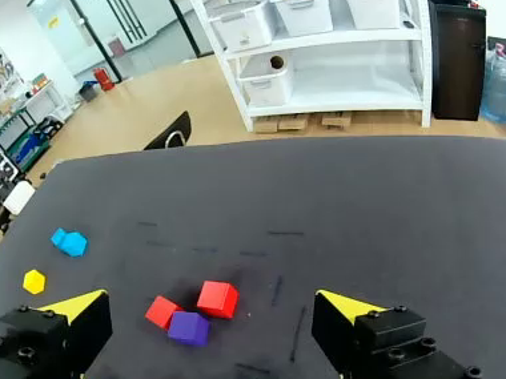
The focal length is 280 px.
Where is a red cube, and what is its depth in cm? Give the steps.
Pixel: (217, 299)
Endpoints: (214, 315), (222, 282)
Size in the image = sqrt((222 - 214)^2 + (315 - 282)^2) = 34 px
Actual size: about 3.5 cm
Depth = focal length * actual size / size in the image = 280 * 3.5 / 34 = 28.8 cm
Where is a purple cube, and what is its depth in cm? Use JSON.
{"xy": [188, 329], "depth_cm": 25.8}
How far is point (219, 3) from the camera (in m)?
1.51
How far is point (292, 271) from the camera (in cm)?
29.3
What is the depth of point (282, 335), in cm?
24.9
